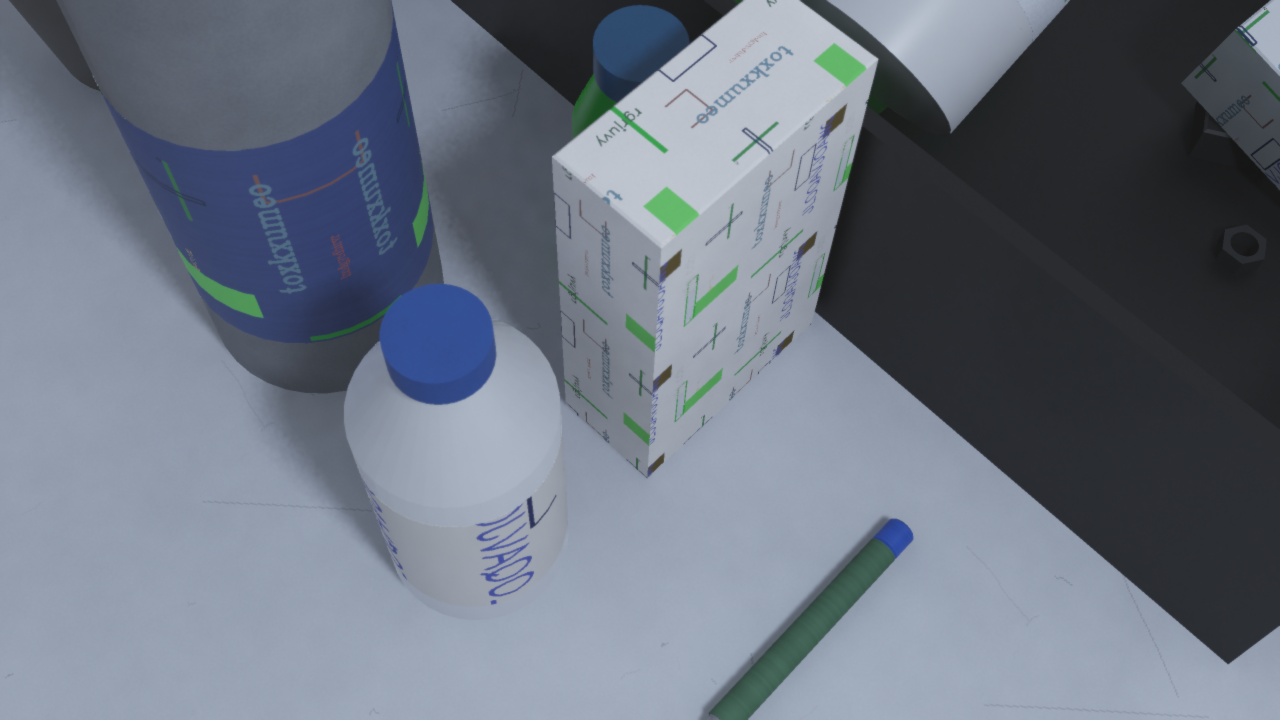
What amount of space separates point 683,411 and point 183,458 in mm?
182

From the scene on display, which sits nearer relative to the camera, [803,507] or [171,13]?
[171,13]

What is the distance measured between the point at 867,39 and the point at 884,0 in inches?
0.57

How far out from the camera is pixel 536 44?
1.995ft

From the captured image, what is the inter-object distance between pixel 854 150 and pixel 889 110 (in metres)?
0.154

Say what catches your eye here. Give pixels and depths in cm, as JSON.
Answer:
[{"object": "bottle", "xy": [461, 454], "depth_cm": 41.7}]

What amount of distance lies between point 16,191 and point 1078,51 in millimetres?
436

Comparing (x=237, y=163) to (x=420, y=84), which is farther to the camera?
(x=420, y=84)

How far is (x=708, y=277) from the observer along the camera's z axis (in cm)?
44.7

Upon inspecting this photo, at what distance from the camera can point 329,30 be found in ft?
1.306

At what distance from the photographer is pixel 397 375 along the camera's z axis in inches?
15.62

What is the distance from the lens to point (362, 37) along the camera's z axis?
1.360 feet

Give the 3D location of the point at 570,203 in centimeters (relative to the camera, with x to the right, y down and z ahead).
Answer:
(-2.0, -4.4, 42.7)

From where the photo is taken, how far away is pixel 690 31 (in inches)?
20.13

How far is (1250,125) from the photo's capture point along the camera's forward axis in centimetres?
57.3

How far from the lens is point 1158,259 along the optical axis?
588mm

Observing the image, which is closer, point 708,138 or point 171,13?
point 171,13

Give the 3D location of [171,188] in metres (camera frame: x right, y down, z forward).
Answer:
(-0.139, -0.051, 0.447)
